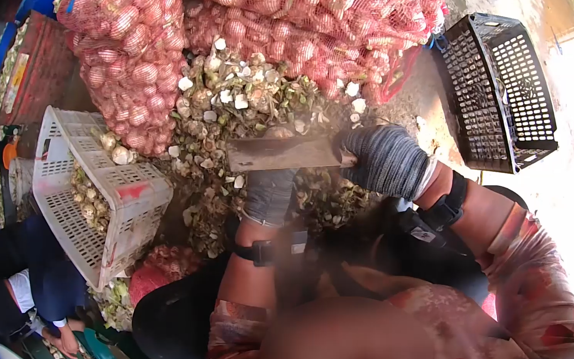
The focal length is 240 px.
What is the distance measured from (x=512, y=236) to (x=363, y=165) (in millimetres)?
213

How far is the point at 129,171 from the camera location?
0.58m

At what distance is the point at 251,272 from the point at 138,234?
20.57 inches

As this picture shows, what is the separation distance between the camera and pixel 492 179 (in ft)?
1.89

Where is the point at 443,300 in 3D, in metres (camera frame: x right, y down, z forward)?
(0.165, 0.131, 0.190)

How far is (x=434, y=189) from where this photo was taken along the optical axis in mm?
236

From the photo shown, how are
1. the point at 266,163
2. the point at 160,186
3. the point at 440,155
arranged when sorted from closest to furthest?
1. the point at 266,163
2. the point at 440,155
3. the point at 160,186

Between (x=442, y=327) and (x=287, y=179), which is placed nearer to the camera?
(x=442, y=327)

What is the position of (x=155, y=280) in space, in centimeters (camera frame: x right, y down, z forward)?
(-39.6, 28.7, 57.6)

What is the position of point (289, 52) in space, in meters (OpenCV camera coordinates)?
(-0.001, -0.296, 0.500)

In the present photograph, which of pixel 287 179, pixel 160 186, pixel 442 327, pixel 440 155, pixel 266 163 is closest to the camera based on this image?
pixel 442 327

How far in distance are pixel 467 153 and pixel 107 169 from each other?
105.1 centimetres

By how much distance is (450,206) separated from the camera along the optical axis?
0.22 metres

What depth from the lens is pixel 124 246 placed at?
55.3 cm

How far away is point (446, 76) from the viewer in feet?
1.82

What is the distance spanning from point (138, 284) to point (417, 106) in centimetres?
96.2

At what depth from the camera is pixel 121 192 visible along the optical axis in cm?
46.7

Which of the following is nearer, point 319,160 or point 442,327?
point 442,327

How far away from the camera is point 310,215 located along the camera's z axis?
61.5cm

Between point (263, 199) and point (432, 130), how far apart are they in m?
0.57

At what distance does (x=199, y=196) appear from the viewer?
679 millimetres

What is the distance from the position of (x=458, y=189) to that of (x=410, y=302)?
0.14 m
